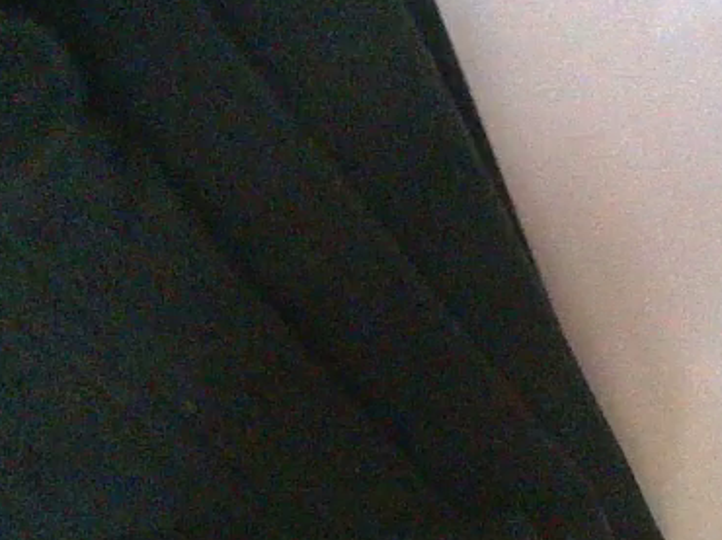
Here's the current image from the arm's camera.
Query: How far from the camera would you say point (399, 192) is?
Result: Around 7.9 centimeters.
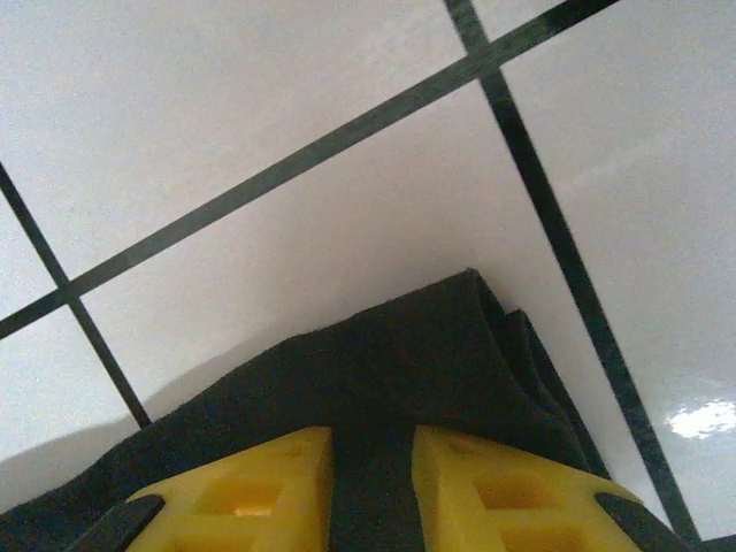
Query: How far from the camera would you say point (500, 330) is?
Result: Around 8.1 centimeters.
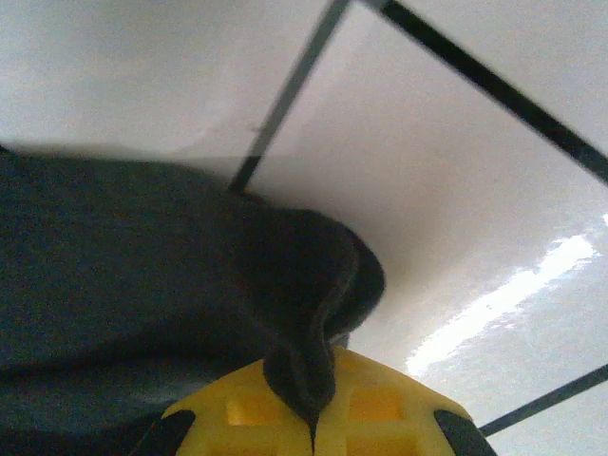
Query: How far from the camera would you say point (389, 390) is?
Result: Around 6.9 centimeters.
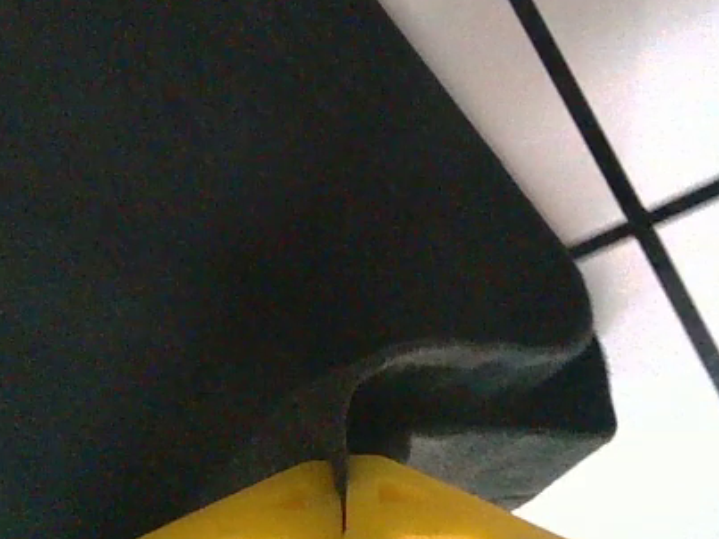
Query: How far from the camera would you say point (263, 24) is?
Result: Around 14.9 centimeters.
